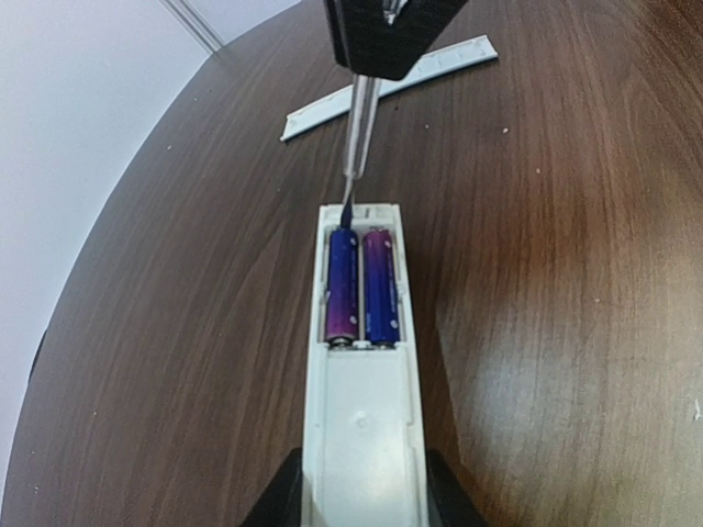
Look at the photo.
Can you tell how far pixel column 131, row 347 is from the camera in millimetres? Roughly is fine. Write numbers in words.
Two hundred twenty-two millimetres.
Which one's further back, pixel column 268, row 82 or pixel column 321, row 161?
Pixel column 268, row 82.
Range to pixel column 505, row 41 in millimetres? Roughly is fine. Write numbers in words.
One hundred eighty-three millimetres.
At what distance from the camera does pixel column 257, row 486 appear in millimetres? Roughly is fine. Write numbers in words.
One hundred twenty-six millimetres.
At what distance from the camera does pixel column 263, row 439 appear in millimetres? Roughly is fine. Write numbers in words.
One hundred thirty-six millimetres.
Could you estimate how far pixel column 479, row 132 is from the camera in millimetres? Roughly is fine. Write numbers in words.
One hundred fifty-seven millimetres.
